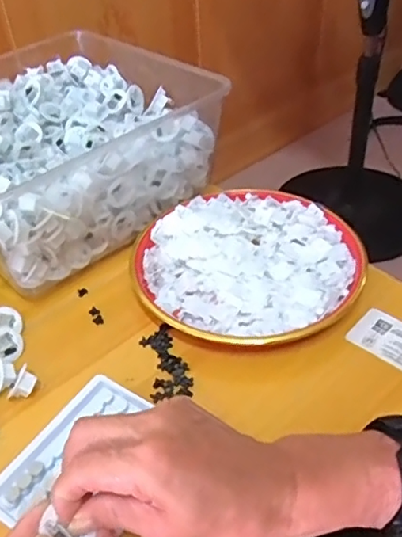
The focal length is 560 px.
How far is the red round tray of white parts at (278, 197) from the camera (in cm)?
55.7
